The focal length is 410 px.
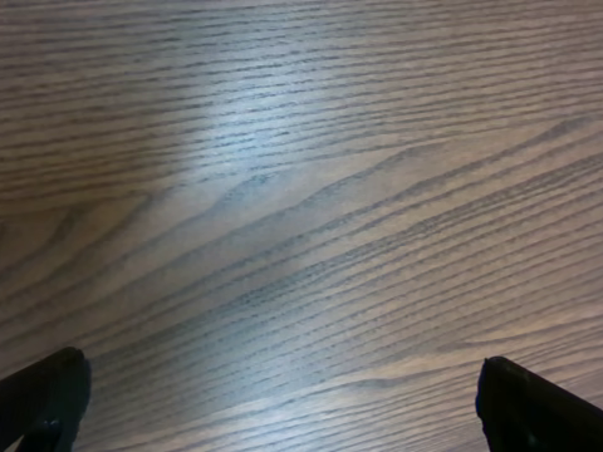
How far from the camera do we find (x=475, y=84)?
21.6 centimetres

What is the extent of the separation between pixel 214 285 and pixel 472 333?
0.158 meters

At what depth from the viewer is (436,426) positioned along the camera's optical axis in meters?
0.255

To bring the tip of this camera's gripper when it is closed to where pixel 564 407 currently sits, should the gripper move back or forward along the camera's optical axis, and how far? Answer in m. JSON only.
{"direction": "back", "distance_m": 0.024}

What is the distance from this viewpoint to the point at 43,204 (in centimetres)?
17.1

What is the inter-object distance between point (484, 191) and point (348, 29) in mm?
115

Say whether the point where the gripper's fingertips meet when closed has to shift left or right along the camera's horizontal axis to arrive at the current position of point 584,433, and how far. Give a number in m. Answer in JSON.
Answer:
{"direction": "right", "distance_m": 0.049}

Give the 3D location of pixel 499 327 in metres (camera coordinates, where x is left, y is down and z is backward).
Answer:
(-0.121, 0.062, -0.252)

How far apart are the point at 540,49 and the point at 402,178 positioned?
104 millimetres

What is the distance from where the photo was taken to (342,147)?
0.203m

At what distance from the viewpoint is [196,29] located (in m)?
0.174

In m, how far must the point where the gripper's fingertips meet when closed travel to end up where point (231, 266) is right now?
0.109

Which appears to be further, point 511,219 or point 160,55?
point 511,219

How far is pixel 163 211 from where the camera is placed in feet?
0.608

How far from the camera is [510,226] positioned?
24.0 cm

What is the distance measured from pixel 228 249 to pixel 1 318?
0.342 ft

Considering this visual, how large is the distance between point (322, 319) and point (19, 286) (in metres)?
0.144

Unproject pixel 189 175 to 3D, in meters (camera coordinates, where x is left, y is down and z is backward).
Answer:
(0.052, -0.023, -0.185)

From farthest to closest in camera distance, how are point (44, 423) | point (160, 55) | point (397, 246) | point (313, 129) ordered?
1. point (397, 246)
2. point (313, 129)
3. point (160, 55)
4. point (44, 423)

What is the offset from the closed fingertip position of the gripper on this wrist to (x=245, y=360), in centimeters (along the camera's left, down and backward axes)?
(2.5, 3.6, -11.6)

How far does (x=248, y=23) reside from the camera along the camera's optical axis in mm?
180

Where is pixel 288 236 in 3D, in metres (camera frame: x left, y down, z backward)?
(0.007, 0.005, -0.204)

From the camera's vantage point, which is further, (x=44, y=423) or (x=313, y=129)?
(x=313, y=129)

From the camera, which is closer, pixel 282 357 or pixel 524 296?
pixel 282 357

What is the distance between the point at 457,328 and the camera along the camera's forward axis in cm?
24.4

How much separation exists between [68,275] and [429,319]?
0.190m

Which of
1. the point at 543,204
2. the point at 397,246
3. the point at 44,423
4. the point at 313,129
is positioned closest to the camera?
the point at 44,423
